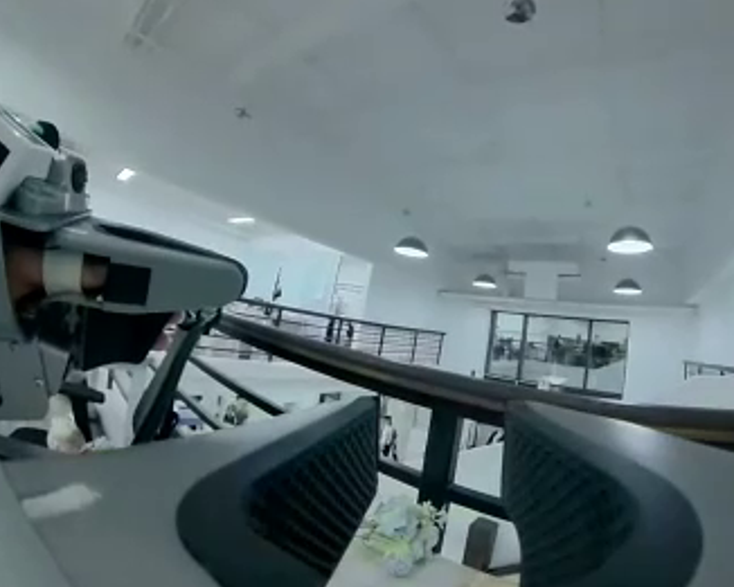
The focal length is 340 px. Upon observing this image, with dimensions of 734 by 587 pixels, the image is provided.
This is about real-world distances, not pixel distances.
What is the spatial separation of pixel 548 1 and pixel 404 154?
2562 millimetres

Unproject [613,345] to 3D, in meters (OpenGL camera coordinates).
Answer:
(4.397, -1.109, -5.189)

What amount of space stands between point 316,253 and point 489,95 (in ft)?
13.57

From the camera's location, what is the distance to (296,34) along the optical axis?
8.926ft

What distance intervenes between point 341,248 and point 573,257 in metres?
4.20

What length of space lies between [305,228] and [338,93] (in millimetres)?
2640

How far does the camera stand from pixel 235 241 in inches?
226.78

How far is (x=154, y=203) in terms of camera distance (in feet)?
15.73

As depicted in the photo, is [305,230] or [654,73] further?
[305,230]

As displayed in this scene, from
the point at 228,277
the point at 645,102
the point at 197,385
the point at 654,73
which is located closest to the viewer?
the point at 228,277

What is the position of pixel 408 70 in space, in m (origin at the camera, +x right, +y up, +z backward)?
(0.323, 2.130, -2.823)

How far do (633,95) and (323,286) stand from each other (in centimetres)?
534.9

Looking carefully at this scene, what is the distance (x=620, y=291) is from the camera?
4.81m

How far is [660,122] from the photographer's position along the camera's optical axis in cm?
224.9

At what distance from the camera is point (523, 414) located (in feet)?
0.29

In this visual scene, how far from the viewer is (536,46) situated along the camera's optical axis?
212.0 cm

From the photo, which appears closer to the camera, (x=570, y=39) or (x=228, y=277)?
(x=228, y=277)

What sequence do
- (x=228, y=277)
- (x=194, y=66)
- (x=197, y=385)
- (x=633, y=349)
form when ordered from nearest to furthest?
(x=228, y=277)
(x=194, y=66)
(x=197, y=385)
(x=633, y=349)

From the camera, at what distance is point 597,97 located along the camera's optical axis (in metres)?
2.35

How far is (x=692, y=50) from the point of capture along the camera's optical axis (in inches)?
57.92

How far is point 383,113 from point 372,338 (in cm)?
392.1

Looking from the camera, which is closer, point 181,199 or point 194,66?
point 194,66

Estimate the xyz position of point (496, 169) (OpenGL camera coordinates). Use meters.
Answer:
(1.598, 1.551, -3.850)
